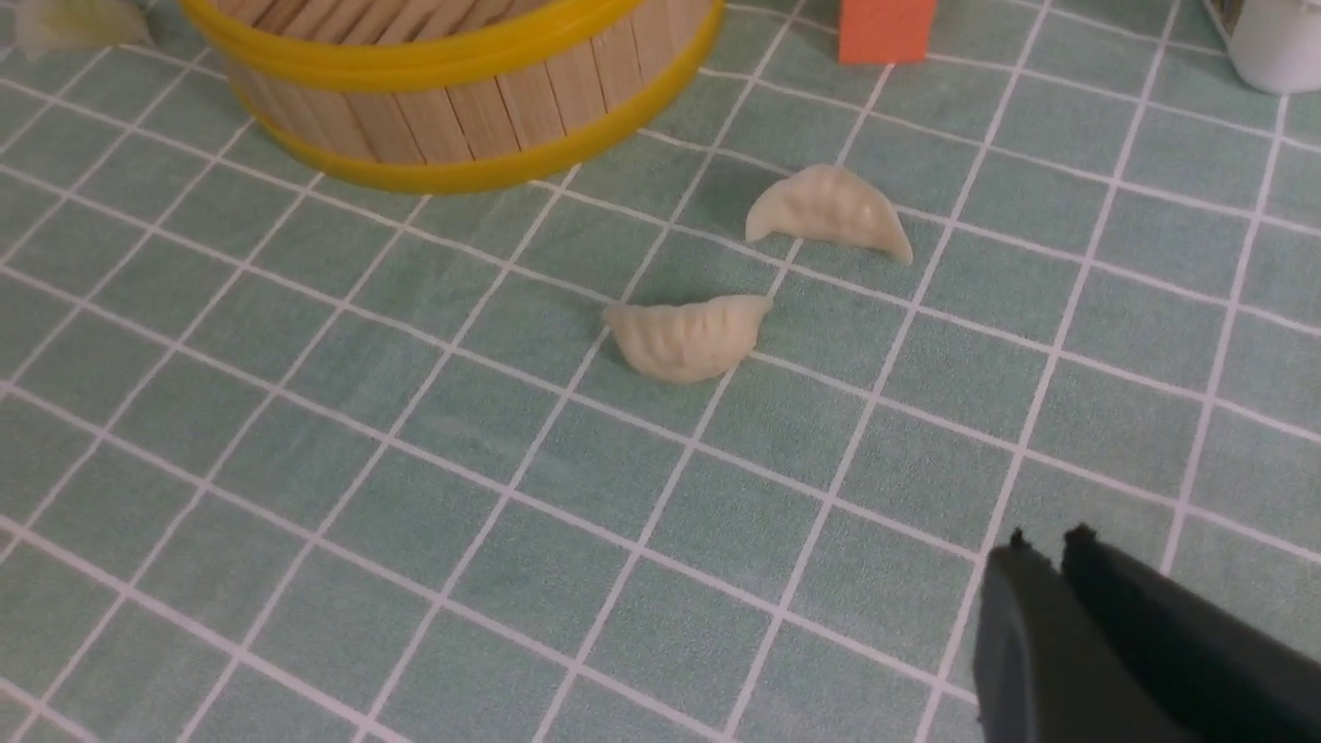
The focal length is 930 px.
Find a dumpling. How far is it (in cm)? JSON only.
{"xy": [685, 342], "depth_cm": 30.7}
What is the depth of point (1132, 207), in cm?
34.1
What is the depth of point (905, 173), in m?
0.358
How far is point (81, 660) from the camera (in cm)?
29.5
